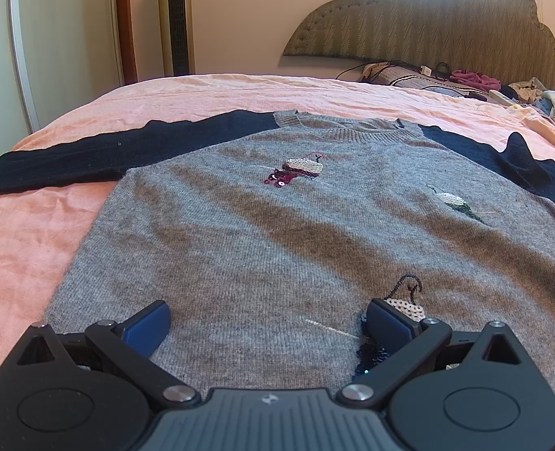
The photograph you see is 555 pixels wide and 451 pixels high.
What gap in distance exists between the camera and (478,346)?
66 millimetres

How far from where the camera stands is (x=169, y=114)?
33.5cm

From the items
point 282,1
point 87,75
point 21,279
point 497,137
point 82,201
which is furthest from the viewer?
point 282,1

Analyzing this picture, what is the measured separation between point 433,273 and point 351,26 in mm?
1414

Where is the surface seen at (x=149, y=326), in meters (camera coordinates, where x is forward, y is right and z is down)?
(0.100, -0.047, 0.037)

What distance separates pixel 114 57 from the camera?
3.678ft

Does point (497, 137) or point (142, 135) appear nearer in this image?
point (142, 135)

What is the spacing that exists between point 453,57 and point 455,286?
1634mm

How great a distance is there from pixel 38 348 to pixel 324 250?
0.408ft

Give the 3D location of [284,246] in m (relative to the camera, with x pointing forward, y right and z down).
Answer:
(0.145, 0.003, 0.010)

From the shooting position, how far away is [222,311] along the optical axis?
119 millimetres

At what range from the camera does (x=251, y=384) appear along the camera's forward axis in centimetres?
9.6

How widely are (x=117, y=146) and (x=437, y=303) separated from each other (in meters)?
0.28

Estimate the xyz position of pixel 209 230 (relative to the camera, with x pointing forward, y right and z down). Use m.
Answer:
(0.153, -0.035, 0.003)

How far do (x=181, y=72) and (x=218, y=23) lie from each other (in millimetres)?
326

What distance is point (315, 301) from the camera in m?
0.12

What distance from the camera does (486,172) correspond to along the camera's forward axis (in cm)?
22.7

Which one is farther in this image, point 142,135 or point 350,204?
point 142,135

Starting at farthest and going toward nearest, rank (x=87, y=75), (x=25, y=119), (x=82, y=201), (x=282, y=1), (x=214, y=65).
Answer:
(x=214, y=65) > (x=282, y=1) > (x=87, y=75) > (x=25, y=119) > (x=82, y=201)

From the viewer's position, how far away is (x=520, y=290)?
0.12 metres

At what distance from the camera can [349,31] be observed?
116.2cm

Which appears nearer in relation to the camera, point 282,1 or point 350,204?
point 350,204

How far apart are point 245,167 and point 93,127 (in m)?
0.24
